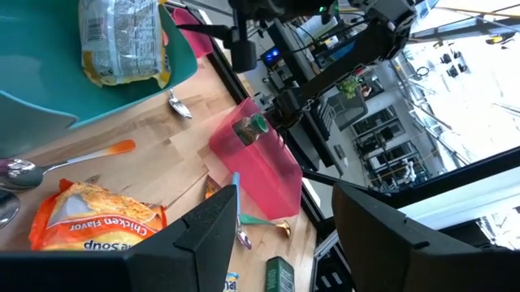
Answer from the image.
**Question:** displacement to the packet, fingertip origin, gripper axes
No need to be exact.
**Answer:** 0.19 metres to the left, 0.07 metres up, 0.27 metres forward

